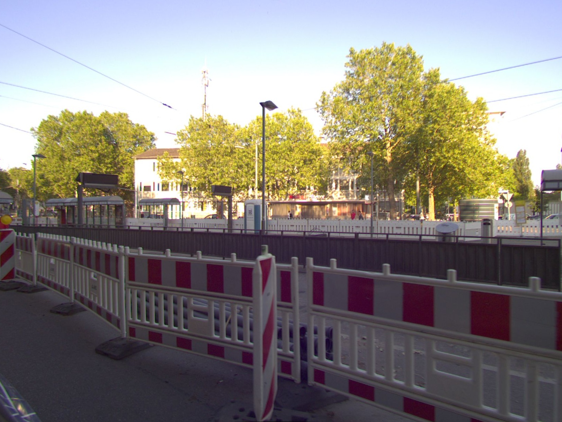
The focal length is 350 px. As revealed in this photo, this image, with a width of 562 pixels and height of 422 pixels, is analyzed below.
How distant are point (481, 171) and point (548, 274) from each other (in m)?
34.0

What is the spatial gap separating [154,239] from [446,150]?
33.5 metres

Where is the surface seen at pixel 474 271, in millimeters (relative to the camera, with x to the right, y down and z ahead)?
(3746, 1146, 6845)

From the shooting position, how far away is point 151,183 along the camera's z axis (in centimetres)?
6726

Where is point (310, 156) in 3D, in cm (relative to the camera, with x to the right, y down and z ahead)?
(440, -797, 5286)

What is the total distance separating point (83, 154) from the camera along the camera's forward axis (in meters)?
65.9

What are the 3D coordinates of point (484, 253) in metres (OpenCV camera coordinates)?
(3.87, 0.78, 6.71)

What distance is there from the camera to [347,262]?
832 centimetres

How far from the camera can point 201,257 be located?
460 inches

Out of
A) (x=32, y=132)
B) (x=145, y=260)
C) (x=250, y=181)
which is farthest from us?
(x=32, y=132)

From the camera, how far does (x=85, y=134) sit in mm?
68053

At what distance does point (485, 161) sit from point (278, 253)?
39349 millimetres

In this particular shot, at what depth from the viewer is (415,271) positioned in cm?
742

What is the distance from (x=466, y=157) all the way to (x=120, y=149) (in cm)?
6877

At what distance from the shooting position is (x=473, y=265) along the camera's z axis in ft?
22.4

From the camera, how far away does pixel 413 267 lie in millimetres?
7470

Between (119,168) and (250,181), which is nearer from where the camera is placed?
(250,181)

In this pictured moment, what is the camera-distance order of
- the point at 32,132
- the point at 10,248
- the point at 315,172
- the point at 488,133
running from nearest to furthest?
1. the point at 10,248
2. the point at 488,133
3. the point at 315,172
4. the point at 32,132

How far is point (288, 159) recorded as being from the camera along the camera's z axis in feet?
174

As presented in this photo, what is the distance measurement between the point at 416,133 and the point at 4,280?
32125 mm

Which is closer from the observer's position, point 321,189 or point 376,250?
point 376,250

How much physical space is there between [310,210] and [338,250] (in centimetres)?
3461
